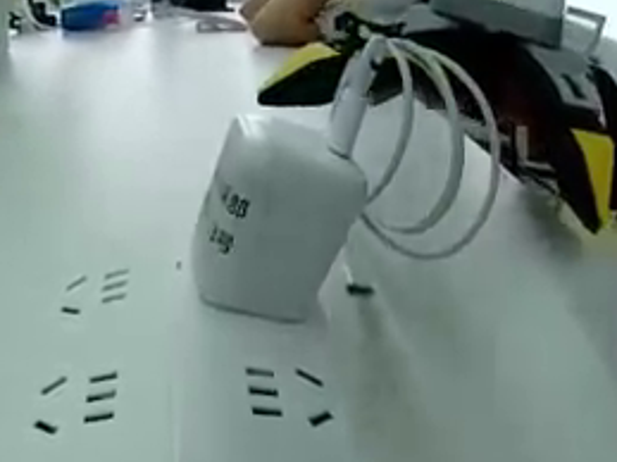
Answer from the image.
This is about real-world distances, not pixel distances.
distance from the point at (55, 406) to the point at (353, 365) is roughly 10.3 cm
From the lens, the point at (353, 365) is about 17.6 cm away.
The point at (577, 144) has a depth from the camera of 18.8 cm.
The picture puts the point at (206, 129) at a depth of 36.8 cm.
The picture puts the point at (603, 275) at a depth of 26.6 cm.
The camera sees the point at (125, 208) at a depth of 25.2 cm.
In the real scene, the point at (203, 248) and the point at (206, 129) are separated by 24.5 cm, point to point.
